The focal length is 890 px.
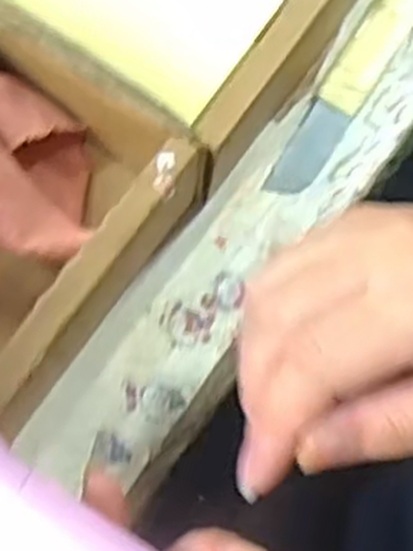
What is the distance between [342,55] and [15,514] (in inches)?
9.44

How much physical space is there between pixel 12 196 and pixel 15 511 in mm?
123

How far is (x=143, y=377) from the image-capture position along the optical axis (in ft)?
1.133

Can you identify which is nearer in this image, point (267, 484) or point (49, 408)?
point (267, 484)

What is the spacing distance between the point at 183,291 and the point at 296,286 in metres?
0.105

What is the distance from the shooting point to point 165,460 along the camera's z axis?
340 mm

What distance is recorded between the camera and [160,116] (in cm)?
31.5

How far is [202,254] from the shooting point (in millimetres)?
363

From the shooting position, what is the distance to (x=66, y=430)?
33.8 cm

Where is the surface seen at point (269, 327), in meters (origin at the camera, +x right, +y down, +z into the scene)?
(0.018, 0.015, 0.255)

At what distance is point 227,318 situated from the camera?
35.4cm

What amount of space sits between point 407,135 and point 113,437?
0.177m

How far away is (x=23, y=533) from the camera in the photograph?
0.250 m

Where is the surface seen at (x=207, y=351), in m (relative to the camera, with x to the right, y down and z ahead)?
(0.000, 0.030, 0.350)

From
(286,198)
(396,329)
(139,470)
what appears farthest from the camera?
(286,198)

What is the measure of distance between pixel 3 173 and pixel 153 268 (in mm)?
73

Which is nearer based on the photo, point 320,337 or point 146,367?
point 320,337

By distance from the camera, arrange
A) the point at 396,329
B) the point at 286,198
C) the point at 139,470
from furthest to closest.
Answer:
the point at 286,198, the point at 139,470, the point at 396,329

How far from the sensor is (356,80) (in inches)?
15.08

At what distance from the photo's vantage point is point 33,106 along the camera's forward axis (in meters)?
0.337

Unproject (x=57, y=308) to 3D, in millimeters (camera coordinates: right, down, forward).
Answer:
(-50, 11, 297)

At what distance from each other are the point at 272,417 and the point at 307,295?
0.036 meters

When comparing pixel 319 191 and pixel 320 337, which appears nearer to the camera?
pixel 320 337
